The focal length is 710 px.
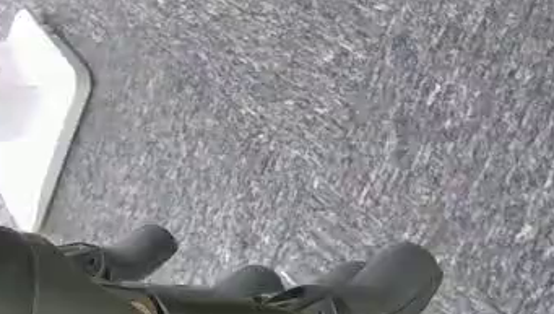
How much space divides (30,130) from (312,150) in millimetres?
702

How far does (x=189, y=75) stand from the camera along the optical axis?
3.374 ft

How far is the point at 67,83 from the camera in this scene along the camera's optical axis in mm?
1236

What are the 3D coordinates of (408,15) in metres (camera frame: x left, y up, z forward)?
(-0.142, 0.154, 0.757)

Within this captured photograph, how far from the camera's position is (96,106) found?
1209 mm

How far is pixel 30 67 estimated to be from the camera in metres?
1.328

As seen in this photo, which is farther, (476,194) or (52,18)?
(52,18)

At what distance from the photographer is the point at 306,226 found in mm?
871

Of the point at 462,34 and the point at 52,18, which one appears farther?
the point at 52,18

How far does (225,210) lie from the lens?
97.4 cm

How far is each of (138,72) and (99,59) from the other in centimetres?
11.8

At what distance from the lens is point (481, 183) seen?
703 millimetres

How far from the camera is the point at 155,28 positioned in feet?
3.551

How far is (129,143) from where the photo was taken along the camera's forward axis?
1.140 m

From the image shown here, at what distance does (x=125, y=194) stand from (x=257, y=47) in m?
0.375

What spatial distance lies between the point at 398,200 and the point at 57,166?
2.464 feet

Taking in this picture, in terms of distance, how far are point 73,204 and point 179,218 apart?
12.36 inches

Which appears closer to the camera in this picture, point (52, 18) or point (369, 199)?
point (369, 199)

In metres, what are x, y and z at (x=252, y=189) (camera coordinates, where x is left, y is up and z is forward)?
(0.033, -0.041, 0.936)

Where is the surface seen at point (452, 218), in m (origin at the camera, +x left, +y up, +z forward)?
(-0.177, -0.061, 0.727)

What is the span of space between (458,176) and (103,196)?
0.677 metres
